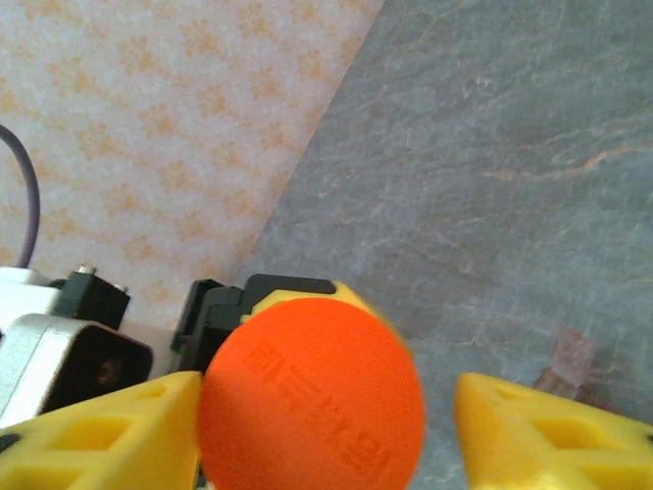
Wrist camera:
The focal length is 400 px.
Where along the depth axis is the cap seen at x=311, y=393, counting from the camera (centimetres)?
8.6 centimetres
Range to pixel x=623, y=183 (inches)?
12.2 inches
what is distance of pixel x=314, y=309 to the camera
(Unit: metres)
0.094 metres
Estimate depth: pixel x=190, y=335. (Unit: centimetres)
17.6 centimetres
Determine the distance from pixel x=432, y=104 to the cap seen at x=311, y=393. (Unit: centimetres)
47.6 centimetres
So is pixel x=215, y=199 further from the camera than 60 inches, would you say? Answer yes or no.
no
